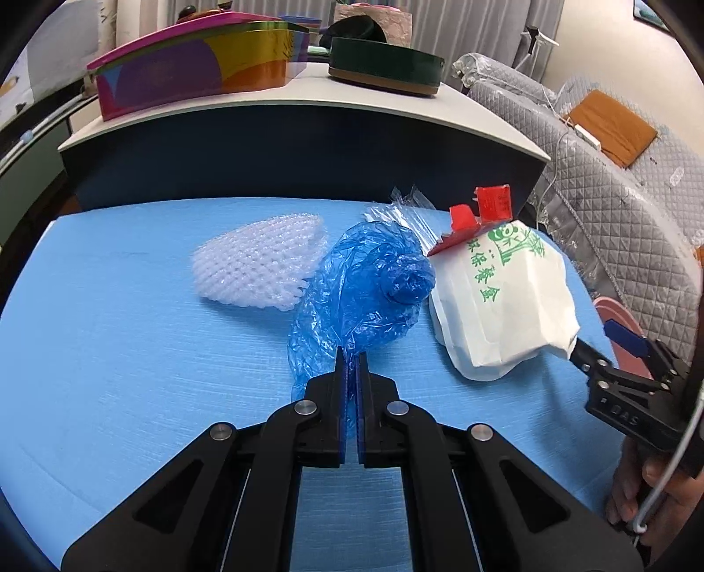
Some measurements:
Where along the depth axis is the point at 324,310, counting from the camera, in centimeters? about 13.1 centimeters
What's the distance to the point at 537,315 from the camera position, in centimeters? about 12.8 centimeters
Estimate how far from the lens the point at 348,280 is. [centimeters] about 12.9 centimeters
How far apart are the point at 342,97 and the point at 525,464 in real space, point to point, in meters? about 0.262 meters
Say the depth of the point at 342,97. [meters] about 0.194 meters
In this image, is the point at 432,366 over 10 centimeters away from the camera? yep
